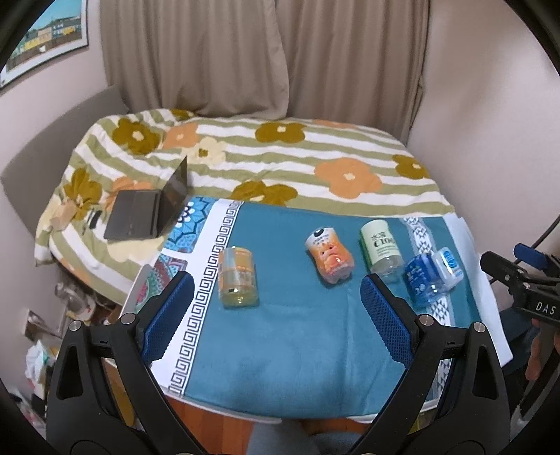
Toward the orange dragon-print cup at (333, 259), the blue cloth at (306, 354) needs a camera-frame move of 2 inches right, 5 inches up and 2 inches forward.
In image terms, the vertical direction the dark laptop must move to reach the blue cloth at (306, 354) is down.
Which way the dark laptop moves to reach the blue cloth at (306, 354), left or right in the image: right.
the depth move for the orange dragon-print cup to reach the dark laptop, relative to the camera, is farther
